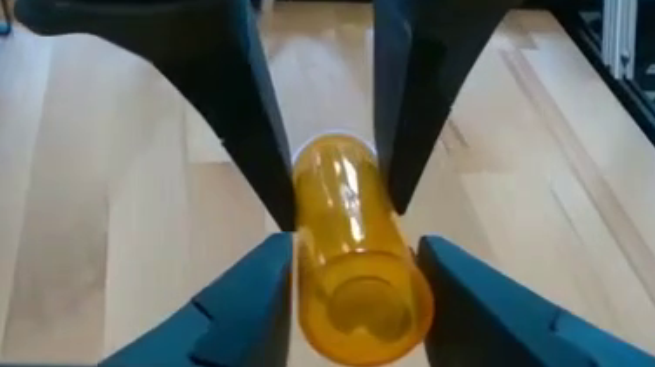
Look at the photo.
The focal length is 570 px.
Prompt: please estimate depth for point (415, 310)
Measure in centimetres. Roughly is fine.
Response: 11cm

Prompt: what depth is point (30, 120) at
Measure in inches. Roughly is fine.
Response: 15in

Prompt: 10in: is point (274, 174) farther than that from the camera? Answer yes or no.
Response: no

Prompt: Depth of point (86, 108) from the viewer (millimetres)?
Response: 390mm

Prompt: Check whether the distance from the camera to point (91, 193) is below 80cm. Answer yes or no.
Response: yes

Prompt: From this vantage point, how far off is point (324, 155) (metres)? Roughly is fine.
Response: 0.15m

